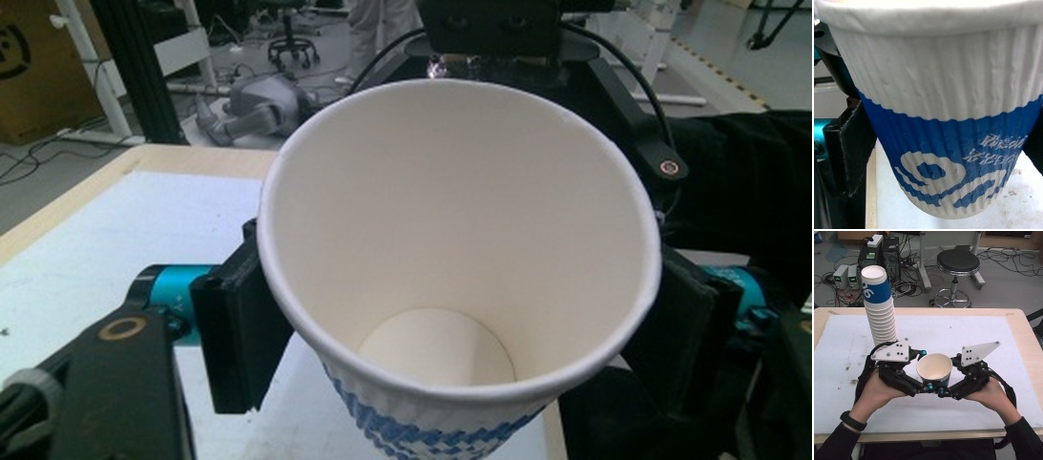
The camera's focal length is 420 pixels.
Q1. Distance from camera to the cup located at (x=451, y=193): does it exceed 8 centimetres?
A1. Yes

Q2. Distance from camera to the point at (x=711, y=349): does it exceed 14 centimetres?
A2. No

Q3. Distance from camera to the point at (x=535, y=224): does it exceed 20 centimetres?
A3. No

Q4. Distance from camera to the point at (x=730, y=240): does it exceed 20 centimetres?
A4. Yes

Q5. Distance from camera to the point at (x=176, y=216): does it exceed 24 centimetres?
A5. Yes

